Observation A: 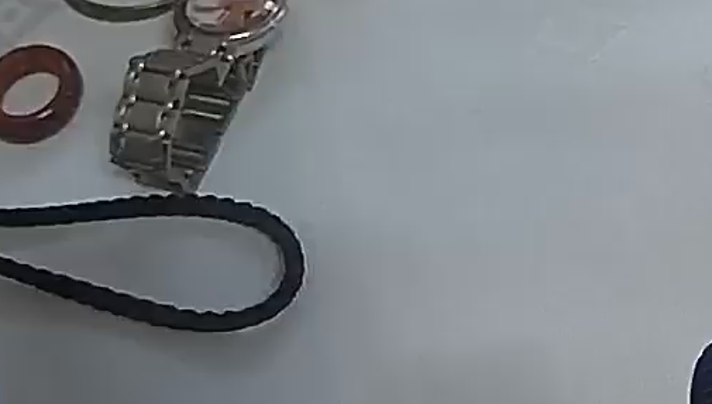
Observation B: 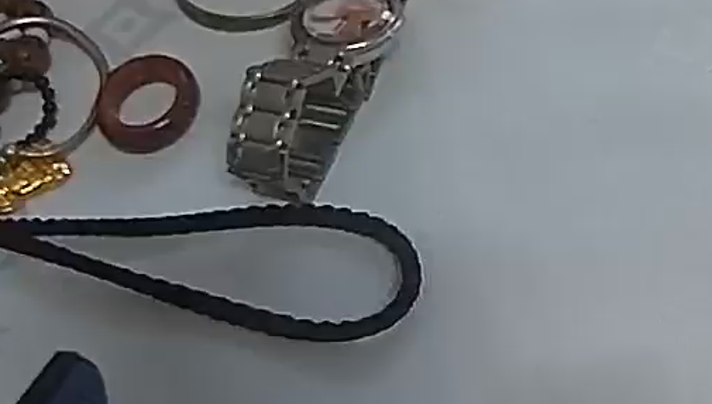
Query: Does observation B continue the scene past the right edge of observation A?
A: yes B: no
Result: B
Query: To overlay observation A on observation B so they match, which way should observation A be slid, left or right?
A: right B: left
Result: A
